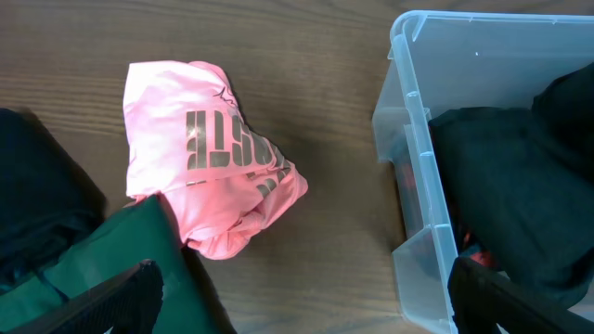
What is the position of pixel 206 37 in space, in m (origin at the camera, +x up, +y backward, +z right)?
(0.174, -0.404, -0.124)

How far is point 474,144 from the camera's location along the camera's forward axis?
0.264 m

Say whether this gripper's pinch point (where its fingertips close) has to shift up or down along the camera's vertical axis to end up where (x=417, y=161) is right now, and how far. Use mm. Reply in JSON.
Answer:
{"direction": "up", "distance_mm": 37}

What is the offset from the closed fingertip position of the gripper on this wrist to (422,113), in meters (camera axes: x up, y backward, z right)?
(0.071, -0.116, 0.088)

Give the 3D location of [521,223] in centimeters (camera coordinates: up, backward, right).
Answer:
(-4.4, -23.4, 17.4)

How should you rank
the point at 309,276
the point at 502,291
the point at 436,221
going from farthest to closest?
the point at 309,276
the point at 436,221
the point at 502,291

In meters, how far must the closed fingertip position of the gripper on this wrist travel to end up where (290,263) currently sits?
0.217

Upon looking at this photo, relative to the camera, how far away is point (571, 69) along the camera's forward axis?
29.6 cm

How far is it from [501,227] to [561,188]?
0.063 meters

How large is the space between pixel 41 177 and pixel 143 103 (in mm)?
116

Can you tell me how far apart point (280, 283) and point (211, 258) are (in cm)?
7.2

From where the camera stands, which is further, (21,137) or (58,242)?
(21,137)

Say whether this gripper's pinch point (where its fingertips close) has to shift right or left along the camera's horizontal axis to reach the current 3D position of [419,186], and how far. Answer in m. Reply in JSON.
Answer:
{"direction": "right", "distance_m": 0.081}

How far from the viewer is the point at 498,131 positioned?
0.892ft

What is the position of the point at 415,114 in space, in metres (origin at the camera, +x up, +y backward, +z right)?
(0.037, -0.213, 0.082)

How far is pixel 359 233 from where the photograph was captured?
319mm

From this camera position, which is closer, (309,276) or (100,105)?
(309,276)

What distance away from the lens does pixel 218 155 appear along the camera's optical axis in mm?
291

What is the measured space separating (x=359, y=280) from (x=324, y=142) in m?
0.156

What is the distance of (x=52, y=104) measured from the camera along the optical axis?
0.350 metres

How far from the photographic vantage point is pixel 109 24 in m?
0.401

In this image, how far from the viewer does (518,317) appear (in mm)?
65

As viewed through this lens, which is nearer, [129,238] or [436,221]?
[436,221]

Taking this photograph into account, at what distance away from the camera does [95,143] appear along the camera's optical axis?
336mm

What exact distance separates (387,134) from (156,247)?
0.249 meters

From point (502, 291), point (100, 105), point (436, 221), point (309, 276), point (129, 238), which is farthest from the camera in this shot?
point (100, 105)

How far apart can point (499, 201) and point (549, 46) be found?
15.9 cm
